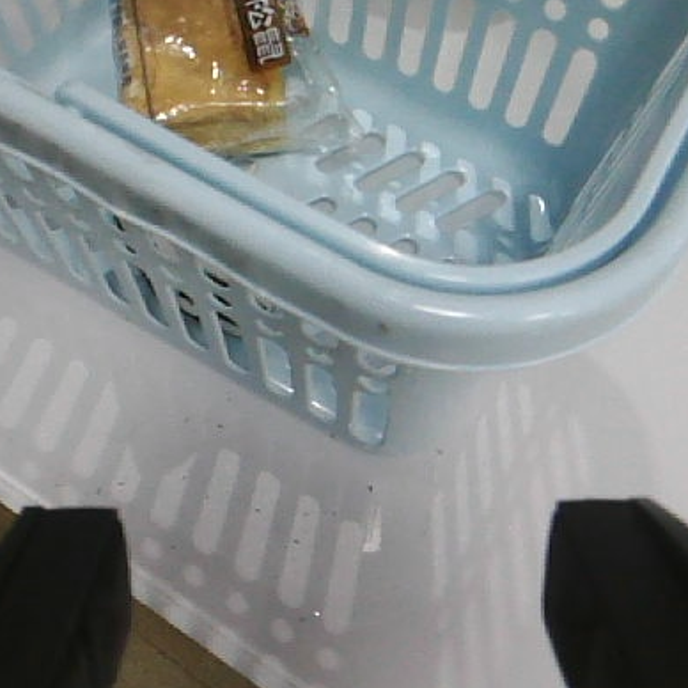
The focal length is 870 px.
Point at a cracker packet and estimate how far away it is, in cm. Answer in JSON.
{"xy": [220, 61], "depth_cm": 38.8}
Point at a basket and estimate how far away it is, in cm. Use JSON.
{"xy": [550, 86], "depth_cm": 37.6}
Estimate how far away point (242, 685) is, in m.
0.323
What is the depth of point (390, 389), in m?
0.273
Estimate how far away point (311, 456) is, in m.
0.359
